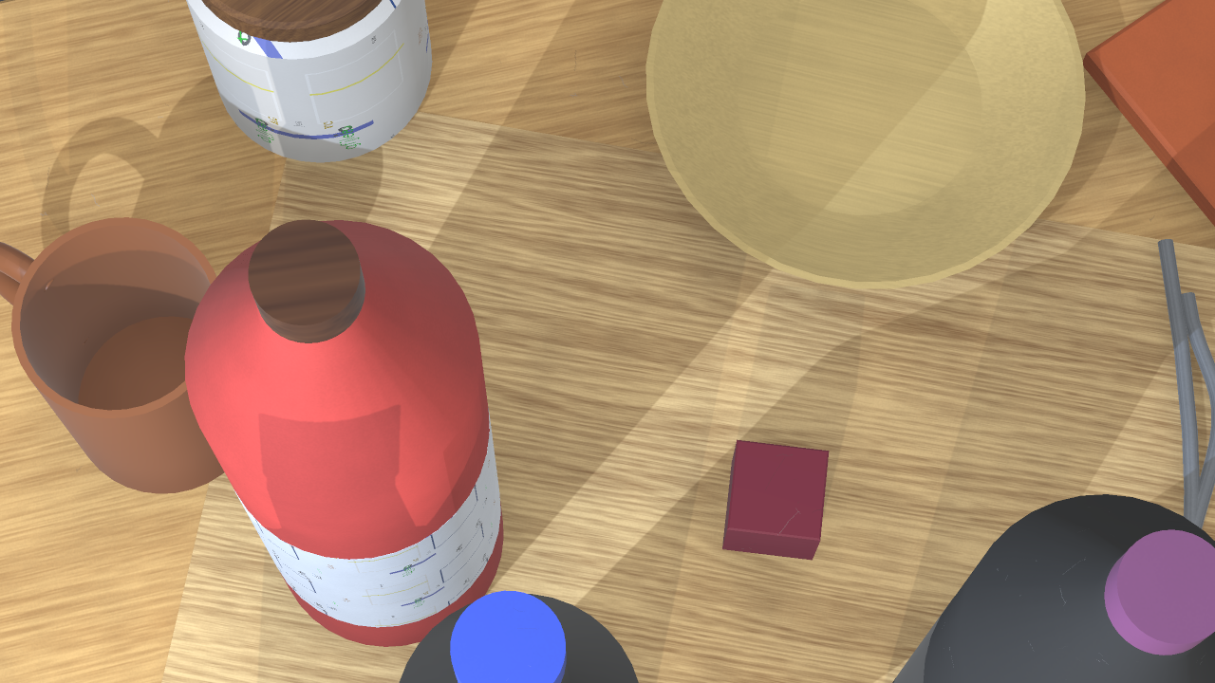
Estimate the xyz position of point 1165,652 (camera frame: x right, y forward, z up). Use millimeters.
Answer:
(145, 637, -81)

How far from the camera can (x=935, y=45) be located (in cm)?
101.1

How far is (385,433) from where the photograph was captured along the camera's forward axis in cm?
70.2

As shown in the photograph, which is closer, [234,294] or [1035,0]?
[234,294]

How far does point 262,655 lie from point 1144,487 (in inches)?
13.74

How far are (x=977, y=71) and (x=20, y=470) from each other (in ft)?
1.370

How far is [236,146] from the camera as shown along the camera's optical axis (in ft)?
3.279

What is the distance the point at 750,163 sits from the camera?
992mm

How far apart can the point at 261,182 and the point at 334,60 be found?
4.32 inches

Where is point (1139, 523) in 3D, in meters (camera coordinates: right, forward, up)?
(0.149, 0.687, -0.051)

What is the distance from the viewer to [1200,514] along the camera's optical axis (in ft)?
3.117

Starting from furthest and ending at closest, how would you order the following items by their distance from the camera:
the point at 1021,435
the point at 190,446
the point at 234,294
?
the point at 1021,435 → the point at 190,446 → the point at 234,294

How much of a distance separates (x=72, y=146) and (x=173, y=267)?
117 millimetres

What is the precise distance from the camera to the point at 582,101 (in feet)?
3.303

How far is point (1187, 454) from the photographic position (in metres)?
0.958

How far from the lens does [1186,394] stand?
965 mm

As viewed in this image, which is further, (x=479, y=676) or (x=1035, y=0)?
(x=1035, y=0)

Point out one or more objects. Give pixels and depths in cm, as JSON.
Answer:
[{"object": "plate", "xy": [867, 128], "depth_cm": 100.0}]
